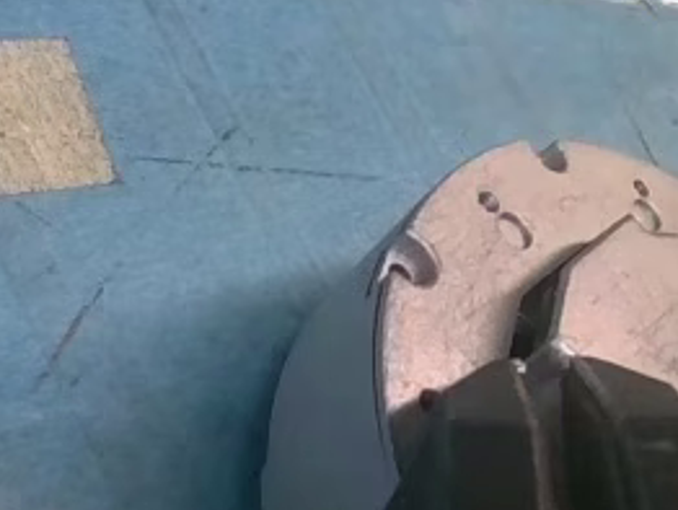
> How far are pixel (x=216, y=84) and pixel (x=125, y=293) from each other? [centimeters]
4.4 centimeters
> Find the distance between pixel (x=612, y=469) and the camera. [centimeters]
7.6 centimeters
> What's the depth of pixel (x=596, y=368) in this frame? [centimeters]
9.6 centimeters
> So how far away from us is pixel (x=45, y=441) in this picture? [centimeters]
11.6 centimeters
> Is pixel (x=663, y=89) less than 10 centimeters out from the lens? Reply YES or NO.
NO
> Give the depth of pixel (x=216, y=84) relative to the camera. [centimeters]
16.3 centimeters
